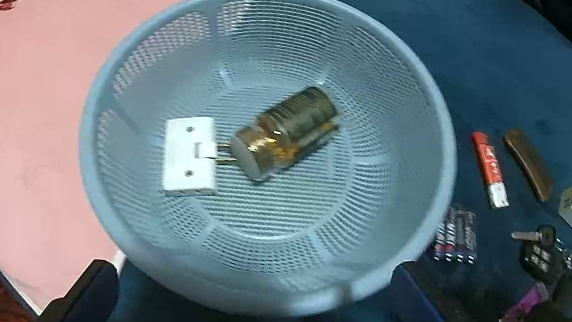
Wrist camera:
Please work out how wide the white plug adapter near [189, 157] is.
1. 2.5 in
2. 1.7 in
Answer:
2
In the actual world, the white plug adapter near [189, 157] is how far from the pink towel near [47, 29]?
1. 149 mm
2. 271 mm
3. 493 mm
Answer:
2
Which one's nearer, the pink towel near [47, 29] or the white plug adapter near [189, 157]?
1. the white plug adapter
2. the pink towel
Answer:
1
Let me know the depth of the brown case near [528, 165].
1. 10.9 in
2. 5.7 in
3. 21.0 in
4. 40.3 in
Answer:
1
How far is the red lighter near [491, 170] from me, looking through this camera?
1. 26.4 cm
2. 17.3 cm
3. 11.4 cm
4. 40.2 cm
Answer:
1
